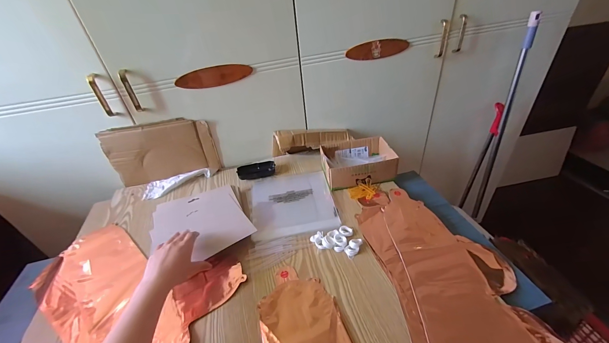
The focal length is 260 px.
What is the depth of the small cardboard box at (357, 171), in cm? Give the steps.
Opposite edges: (323, 168), (398, 156)
Physical size ≈ 20.7 cm
Size in the image = √((398 − 323)² + (168 − 156)²) = 76 px
Distance = focal length × physical size / size in the image = 260 × 20.7 / 76 = 70.8 cm
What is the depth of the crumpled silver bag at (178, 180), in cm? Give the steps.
Opposite edges: (142, 196), (215, 171)
Physical size ≈ 22.0 cm
Size in the image = √((215 − 142)² + (196 − 171)²) = 77 px
Distance = focal length × physical size / size in the image = 260 × 22.0 / 77 = 74.3 cm
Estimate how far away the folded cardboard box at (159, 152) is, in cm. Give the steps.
Opposite edges: (107, 159), (214, 140)
Physical size ≈ 30.7 cm
Size in the image = √((214 − 107)² + (159 − 140)²) = 109 px
Distance = focal length × physical size / size in the image = 260 × 30.7 / 109 = 73.2 cm
